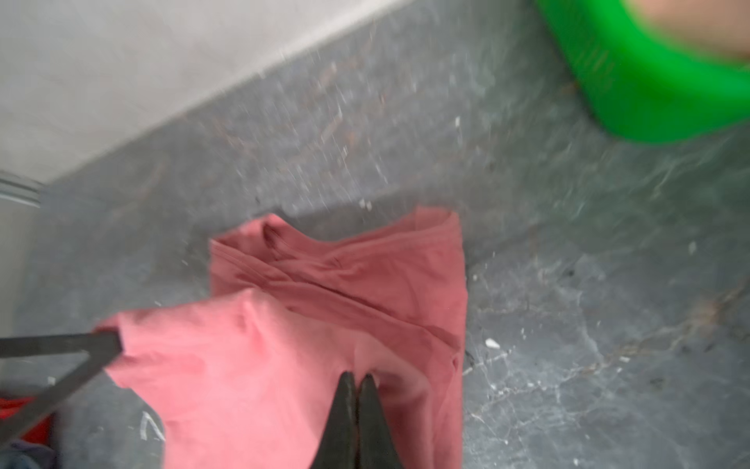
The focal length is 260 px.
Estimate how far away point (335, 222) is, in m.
0.26
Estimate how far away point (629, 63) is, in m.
0.12
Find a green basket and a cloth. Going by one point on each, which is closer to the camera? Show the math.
Green basket: pixel (662, 93), depth ≈ 12.4 cm
Cloth: pixel (332, 298), depth ≈ 22.6 cm
Comparison: 12.4 < 22.6
Answer: green basket
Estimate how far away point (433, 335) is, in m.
0.19
